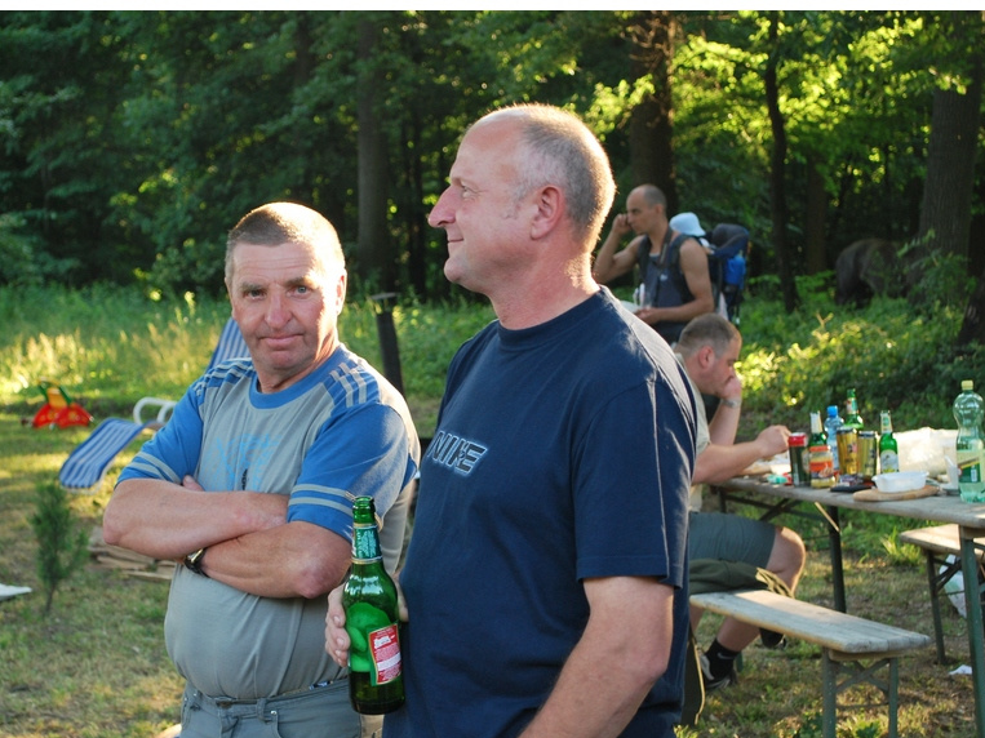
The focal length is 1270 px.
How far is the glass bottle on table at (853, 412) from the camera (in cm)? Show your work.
Edge pixels: (846, 390), (857, 431)
True size ≈ 19.2 cm
Size in the image = sqrt((857 - 846)^2 + (431 - 390)^2) = 42 px
Depth = focal length * true size / size in the image = 1270 * 19.2 / 42 = 580.6 cm
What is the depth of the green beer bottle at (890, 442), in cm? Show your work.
Edge pixels: (887, 410), (889, 473)
True size ≈ 25.2 cm
Size in the image = sqrt((889 - 887)^2 + (473 - 410)^2) = 63 px
Depth = focal length * true size / size in the image = 1270 * 25.2 / 63 = 508.0 cm
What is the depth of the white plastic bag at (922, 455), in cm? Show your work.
Edge pixels: (898, 452), (955, 452)
True size ≈ 24.5 cm
Size in the image = 955 - 898 = 57 px
Depth = focal length * true size / size in the image = 1270 * 24.5 / 57 = 545.9 cm
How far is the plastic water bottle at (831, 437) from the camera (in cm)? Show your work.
Edge pixels: (837, 407), (833, 473)
True size ≈ 28.9 cm
Size in the image = sqrt((837 - 833)^2 + (473 - 407)^2) = 66 px
Depth = focal length * true size / size in the image = 1270 * 28.9 / 66 = 556.1 cm
